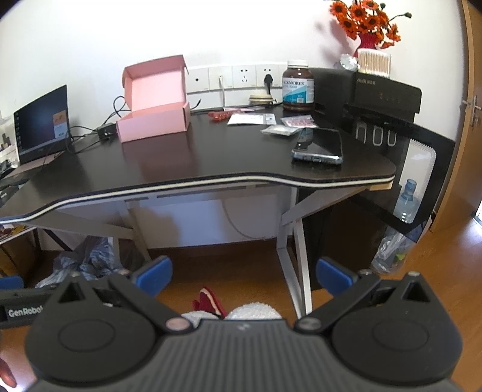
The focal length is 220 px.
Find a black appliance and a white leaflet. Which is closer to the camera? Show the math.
Black appliance: at (376, 99), depth: about 48.2 cm
White leaflet: at (251, 119), depth: about 53.1 cm
Compare the depths: 48.2 < 53.1
Closer to the camera: black appliance
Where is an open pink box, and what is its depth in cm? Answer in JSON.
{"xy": [153, 119], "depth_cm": 46.6}
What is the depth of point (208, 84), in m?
0.715
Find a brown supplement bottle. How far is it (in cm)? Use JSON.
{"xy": [298, 86], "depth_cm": 57.2}
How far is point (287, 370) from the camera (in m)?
0.038
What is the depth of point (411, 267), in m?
0.967
